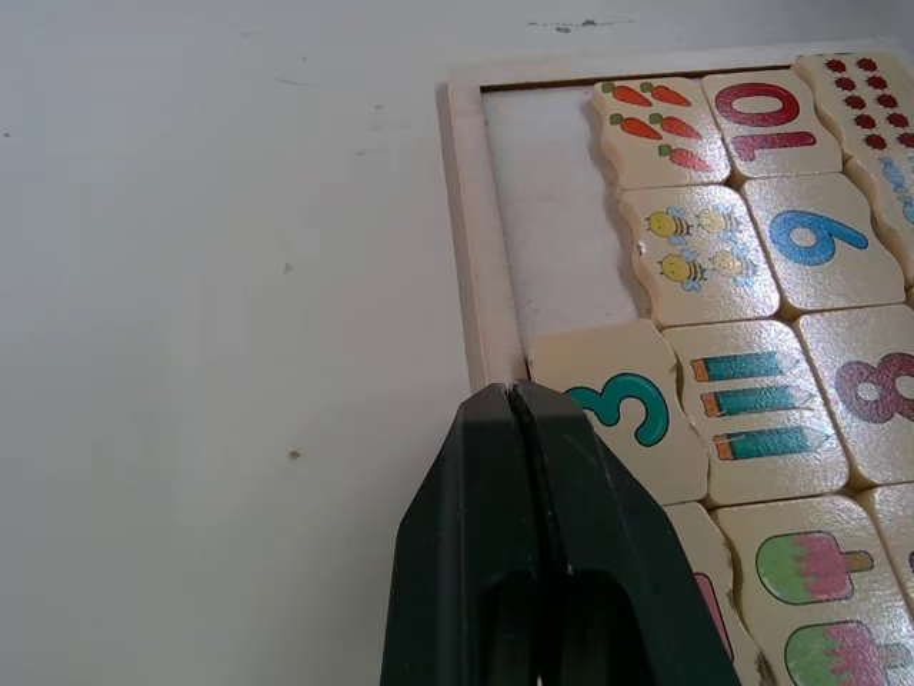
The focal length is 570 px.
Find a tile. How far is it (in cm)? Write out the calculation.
Position in the image: (617, 370)
Opposite edges: (572, 332), (707, 463)
Span in the image = sqrt((707 - 572)^2 + (463 - 332)^2) = 188 px
Actual span ≈ 3.5 cm
Depth = focal length * actual span / span in the image = 570 * 3.5 / 188 = 10.6 cm
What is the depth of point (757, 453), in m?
0.104
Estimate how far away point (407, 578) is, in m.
0.060
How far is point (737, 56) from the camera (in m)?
0.155
